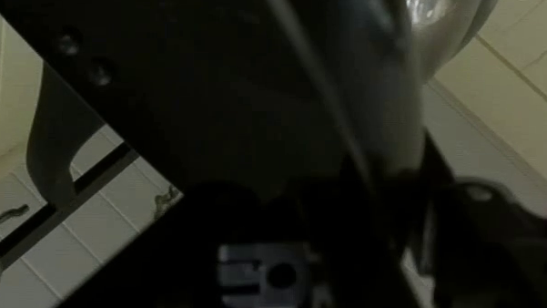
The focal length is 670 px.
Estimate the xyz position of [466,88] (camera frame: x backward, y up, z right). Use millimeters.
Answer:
(-1545, 152, 444)

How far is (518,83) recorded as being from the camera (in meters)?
1.45

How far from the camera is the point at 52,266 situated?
42.36 inches

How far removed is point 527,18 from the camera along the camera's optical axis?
53.01 inches

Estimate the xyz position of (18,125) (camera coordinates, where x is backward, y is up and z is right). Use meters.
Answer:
(-1.027, 0.045, -0.396)

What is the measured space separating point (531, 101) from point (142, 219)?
87.3 cm

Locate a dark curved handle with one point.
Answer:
(57, 140)

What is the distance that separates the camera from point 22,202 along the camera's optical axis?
110.2 cm

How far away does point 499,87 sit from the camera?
1.49 meters

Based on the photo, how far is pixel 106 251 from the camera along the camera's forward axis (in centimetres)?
111.5

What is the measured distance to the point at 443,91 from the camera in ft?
5.14

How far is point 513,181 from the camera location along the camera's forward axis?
1.53 m
